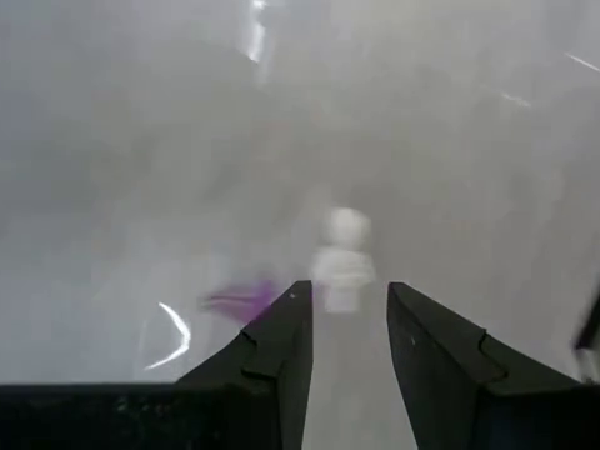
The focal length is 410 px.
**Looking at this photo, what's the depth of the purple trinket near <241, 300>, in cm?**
14.2 centimetres

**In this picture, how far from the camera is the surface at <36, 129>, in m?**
0.112 metres

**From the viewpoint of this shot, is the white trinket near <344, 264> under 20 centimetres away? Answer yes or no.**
Yes

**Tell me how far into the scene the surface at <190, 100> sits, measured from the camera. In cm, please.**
11.8 centimetres

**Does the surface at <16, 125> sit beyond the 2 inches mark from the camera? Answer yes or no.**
Yes

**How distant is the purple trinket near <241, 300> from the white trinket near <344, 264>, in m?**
0.039 metres

